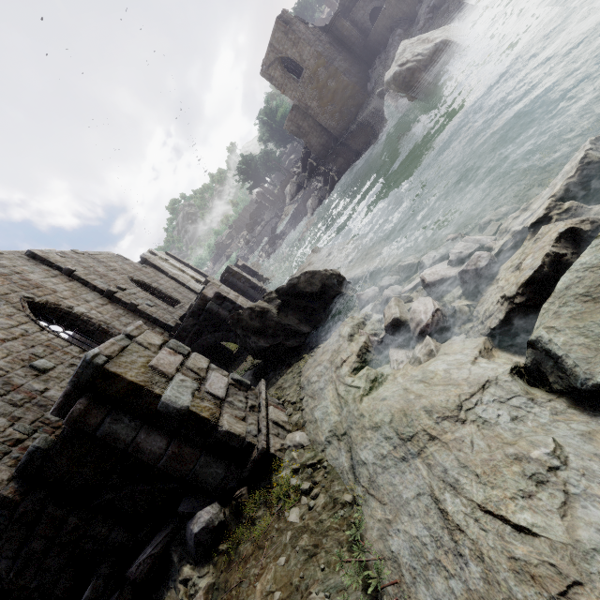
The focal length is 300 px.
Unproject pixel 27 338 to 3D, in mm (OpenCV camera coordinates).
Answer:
(-7262, 1038, 8000)

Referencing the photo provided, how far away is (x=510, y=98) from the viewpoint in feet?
34.9

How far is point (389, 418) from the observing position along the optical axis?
3916mm

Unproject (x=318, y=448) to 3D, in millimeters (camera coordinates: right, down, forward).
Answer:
(315, 2564, 5176)

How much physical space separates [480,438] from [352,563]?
1880 millimetres

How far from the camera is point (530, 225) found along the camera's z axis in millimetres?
4387

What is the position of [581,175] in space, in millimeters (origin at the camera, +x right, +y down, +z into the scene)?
(4127, -1820, 4395)

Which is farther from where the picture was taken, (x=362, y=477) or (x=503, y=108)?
(x=503, y=108)

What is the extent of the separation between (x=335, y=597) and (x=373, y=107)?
33727 millimetres

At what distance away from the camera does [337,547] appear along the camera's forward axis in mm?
3422

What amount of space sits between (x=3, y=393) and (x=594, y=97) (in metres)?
14.0

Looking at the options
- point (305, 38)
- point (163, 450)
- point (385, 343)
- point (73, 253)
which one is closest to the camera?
point (163, 450)

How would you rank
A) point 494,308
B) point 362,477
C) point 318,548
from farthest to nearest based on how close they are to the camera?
1. point 494,308
2. point 362,477
3. point 318,548

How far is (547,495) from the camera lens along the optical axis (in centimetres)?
215

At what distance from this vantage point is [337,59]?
3053cm

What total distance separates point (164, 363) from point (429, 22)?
29661 mm

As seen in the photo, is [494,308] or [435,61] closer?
[494,308]

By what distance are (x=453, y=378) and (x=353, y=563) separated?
2287 mm

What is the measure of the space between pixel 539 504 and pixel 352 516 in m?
2.29

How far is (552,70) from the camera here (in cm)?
916

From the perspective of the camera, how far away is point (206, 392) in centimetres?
555

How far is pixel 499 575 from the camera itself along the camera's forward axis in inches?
82.1

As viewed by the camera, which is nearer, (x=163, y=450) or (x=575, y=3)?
(x=163, y=450)
